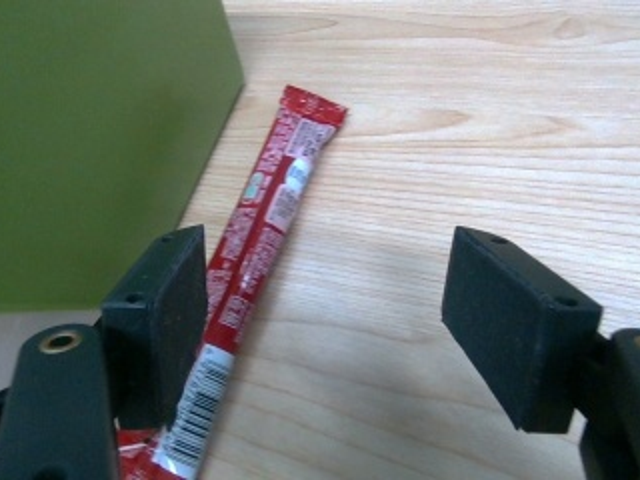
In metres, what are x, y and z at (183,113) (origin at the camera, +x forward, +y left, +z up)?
(0.157, 0.051, 0.047)

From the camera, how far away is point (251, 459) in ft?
0.387

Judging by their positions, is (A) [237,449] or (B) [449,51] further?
(B) [449,51]

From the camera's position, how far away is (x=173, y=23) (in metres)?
0.143

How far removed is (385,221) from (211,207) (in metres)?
0.067

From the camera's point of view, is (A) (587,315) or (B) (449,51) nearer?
(A) (587,315)

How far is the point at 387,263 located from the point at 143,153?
0.088 metres

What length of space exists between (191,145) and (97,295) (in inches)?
2.72

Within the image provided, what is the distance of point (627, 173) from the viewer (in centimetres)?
15.4

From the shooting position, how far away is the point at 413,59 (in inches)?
7.85

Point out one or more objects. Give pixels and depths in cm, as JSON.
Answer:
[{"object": "green box", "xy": [39, 139], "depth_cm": 9.8}]

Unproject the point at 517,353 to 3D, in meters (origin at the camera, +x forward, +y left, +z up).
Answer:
(0.076, -0.033, -0.019)

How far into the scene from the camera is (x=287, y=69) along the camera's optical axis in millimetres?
207

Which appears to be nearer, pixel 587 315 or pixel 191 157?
pixel 587 315

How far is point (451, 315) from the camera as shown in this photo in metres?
0.100

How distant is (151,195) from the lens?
0.476 feet

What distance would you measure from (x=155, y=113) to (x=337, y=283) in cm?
8.3

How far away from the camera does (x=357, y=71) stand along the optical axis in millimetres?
200
